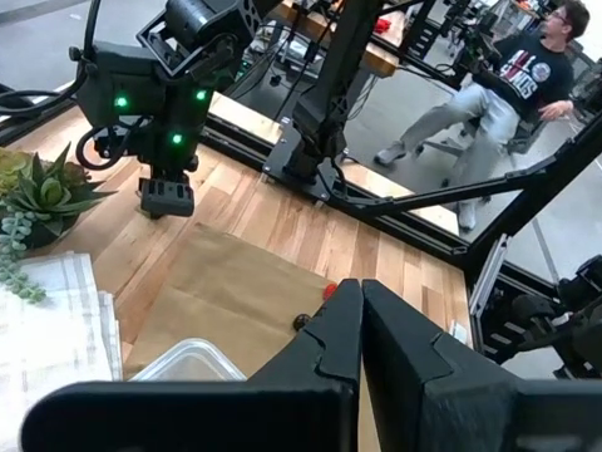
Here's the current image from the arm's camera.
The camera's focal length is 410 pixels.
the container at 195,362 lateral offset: 13.9 cm to the left
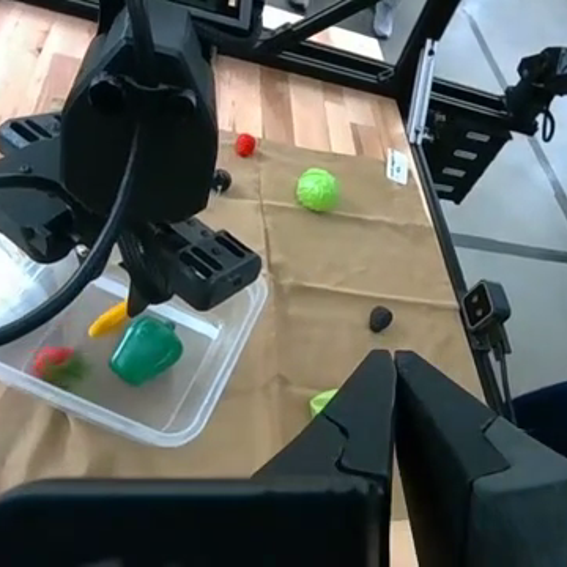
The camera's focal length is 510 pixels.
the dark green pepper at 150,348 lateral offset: 17.0 cm to the left
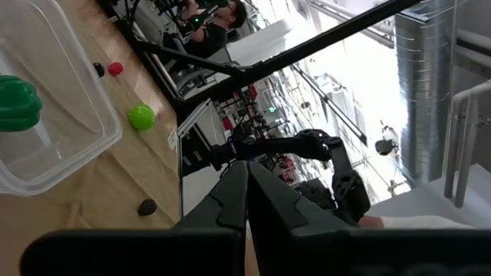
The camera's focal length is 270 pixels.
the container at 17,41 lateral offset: 23.9 cm to the left
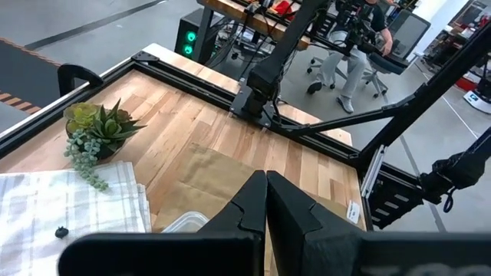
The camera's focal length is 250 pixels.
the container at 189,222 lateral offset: 9.9 cm to the left
